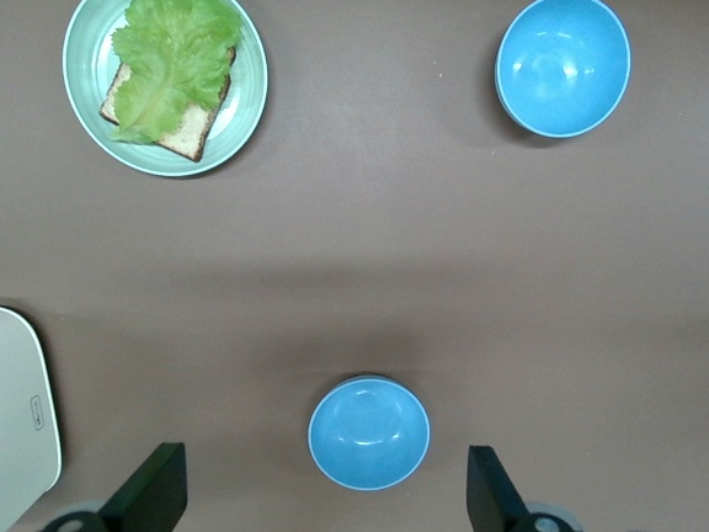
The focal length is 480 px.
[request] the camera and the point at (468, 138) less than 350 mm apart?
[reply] no
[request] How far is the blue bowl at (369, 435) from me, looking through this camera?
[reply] 566 mm
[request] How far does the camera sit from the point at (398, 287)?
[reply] 551 mm
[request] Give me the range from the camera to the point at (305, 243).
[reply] 538 mm
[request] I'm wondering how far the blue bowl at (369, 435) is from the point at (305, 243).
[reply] 241 mm
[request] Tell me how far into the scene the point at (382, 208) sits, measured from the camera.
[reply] 535 mm
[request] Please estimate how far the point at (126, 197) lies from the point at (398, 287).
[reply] 317 mm
